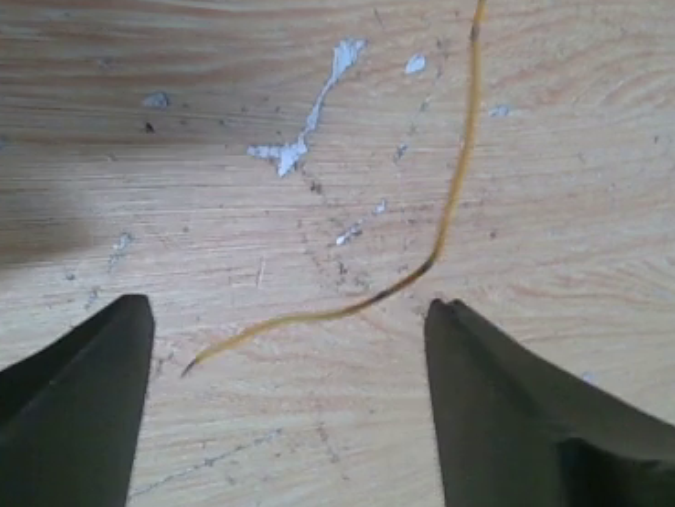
Estimate depth: pixel (401, 114).
[A] 35.8cm
[B] 20.1cm
[B] 20.1cm
Give the depth of pixel (474, 77) relative to the camera.
[A] 12.2cm
[B] 21.2cm
[C] 7.0cm
[D] 4.1cm
[B] 21.2cm
Camera-wise, pixel (178, 405) or pixel (44, 321), which is closer?
[A] pixel (178, 405)
[B] pixel (44, 321)
[B] pixel (44, 321)
What depth would a depth sensor at the camera report for pixel (297, 132)?
[A] 18.3cm
[B] 30.9cm
[A] 18.3cm
Along the viewing direction, how far away is pixel (207, 257)?
[A] 18.2cm
[B] 37.9cm
[A] 18.2cm
Camera distance of pixel (203, 227)?
[A] 11.1cm
[B] 17.8cm
[B] 17.8cm
need distance pixel (178, 405) to pixel (44, 321)
[A] 4.8cm
[B] 2.7cm
[C] 1.5cm
[A] 4.8cm
How distant is pixel (207, 257) from pixel (297, 132)?
[A] 3.9cm
[B] 7.0cm
[A] 3.9cm
